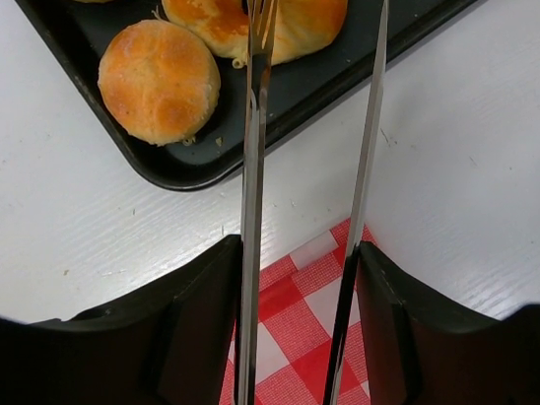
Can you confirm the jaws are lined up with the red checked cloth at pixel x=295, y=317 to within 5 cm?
No.
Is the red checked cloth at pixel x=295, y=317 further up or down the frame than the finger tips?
Down.
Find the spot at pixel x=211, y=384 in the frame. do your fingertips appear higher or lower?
Higher.
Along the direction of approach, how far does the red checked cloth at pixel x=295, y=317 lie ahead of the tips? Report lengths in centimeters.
Approximately 1.0 cm.
